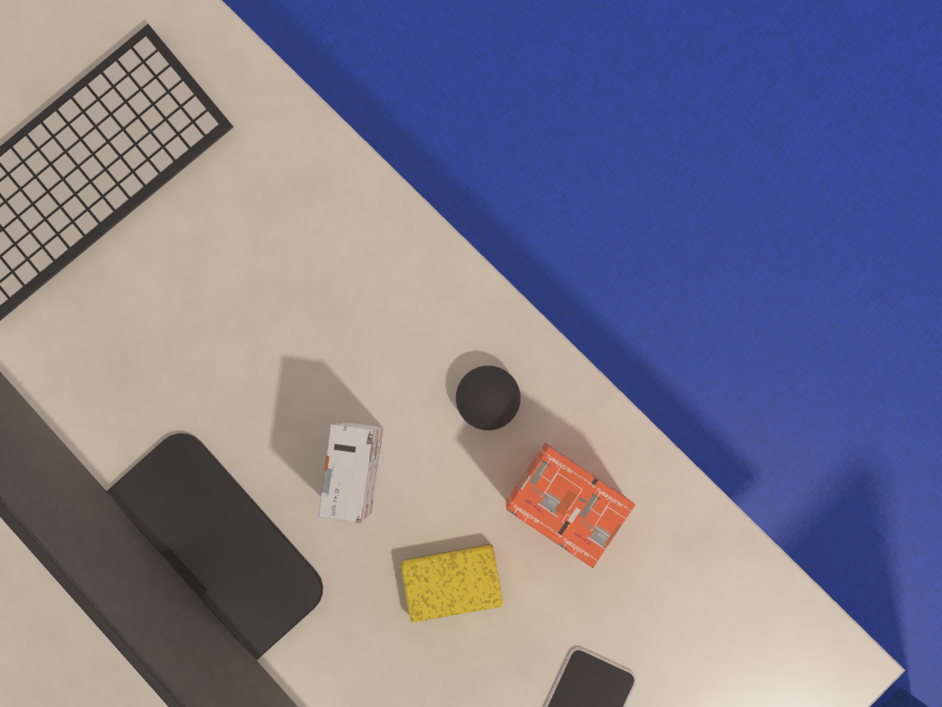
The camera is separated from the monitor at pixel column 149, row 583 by 178 cm.
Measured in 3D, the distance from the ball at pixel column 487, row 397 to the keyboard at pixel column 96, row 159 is 45 cm.
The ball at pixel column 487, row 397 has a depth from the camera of 198 cm.
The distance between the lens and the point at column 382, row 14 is 273 cm.
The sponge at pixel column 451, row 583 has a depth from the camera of 201 cm.
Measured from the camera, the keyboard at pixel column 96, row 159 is 204 cm away.
